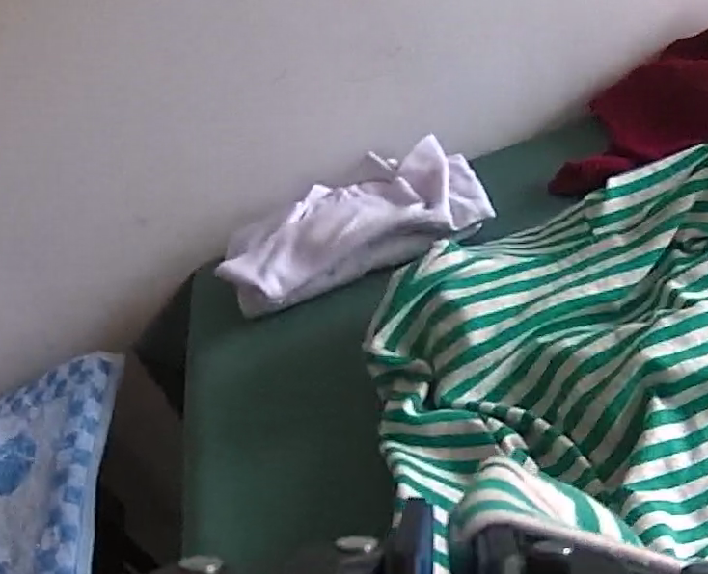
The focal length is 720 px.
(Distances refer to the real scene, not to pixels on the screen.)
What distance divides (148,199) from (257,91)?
16.3cm

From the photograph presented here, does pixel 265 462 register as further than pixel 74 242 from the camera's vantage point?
No

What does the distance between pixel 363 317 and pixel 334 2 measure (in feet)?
1.010

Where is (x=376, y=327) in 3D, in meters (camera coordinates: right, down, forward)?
(0.016, 0.029, 0.512)

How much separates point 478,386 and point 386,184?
28.0 cm

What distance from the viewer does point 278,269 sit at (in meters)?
0.653

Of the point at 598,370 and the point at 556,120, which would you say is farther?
the point at 556,120

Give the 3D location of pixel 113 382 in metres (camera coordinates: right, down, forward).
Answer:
(-0.262, 0.099, 0.742)

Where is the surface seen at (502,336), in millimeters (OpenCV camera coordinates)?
(99, 33, 474)

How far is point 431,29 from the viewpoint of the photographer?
0.688m

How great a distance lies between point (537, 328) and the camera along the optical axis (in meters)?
0.479

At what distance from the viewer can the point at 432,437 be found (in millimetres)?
457

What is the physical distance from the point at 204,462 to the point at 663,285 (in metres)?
0.375

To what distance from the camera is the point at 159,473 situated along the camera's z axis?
0.917 meters

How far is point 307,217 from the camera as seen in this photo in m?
0.678

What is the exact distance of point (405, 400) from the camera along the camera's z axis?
474 millimetres

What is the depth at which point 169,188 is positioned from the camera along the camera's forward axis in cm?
73.7

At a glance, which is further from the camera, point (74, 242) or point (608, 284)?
point (74, 242)

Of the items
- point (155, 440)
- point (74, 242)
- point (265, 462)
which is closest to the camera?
point (265, 462)

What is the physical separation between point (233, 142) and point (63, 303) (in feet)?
0.906

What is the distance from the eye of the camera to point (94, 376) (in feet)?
2.412

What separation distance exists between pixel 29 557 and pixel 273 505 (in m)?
0.257

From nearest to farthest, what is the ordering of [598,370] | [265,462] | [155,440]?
1. [598,370]
2. [265,462]
3. [155,440]
